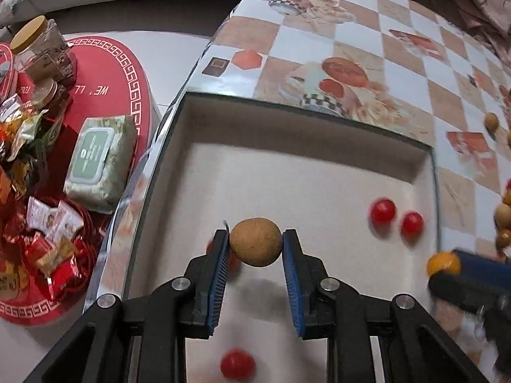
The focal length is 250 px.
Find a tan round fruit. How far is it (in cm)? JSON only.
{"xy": [254, 239], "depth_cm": 11.2}
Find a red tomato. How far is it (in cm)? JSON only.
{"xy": [237, 364], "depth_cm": 12.0}
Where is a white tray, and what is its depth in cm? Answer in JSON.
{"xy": [234, 158], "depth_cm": 19.2}
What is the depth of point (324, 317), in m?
0.069
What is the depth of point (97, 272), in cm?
16.2
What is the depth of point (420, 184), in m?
0.185
